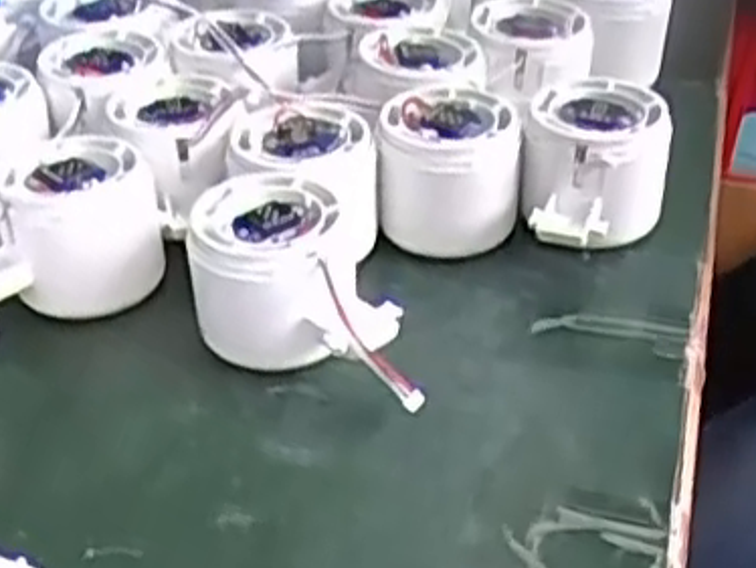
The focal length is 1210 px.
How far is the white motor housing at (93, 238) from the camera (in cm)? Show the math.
Edges: (82, 135), (82, 320)
True size ≈ 7.1 cm
Size in the image = 320 - 135 = 185 px
Depth = focal length × true size / size in the image = 1210 × 7.1 / 185 = 46.4 cm
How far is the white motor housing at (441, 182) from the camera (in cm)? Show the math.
Edges: (449, 83), (449, 259)
True size ≈ 7.3 cm
Size in the image = 259 - 83 = 176 px
Depth = focal length × true size / size in the image = 1210 × 7.3 / 176 = 50.2 cm
